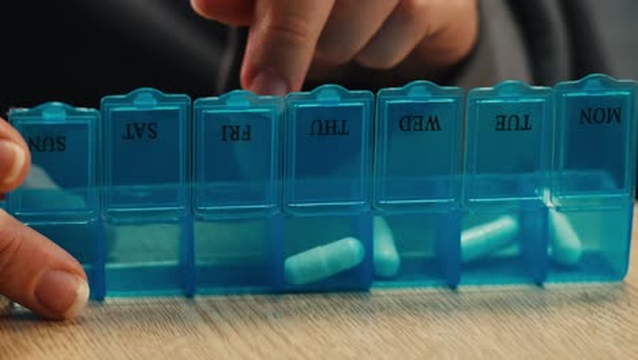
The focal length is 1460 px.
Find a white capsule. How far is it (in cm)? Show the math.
Pixel: (323, 261)
Opposite edges: (284, 274), (364, 248)
Apparent span = sqrt((364 - 284)**2 + (274 - 248)**2) = 84 px
Actual span ~ 1.9 cm
Depth = focal length * actual span / apparent span = 1460 * 1.9 / 84 = 33.0 cm
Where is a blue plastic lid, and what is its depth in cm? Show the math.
Pixel: (417, 147)
Opposite edges: (412, 209), (424, 81)
Apparent span = sqrt((424 - 412)**2 + (209 - 81)**2) = 129 px
Actual span ~ 3.0 cm
Depth = focal length * actual span / apparent span = 1460 * 3.0 / 129 = 34.0 cm
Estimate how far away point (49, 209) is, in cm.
33.0
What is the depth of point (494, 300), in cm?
33.8
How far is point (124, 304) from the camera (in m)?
0.333
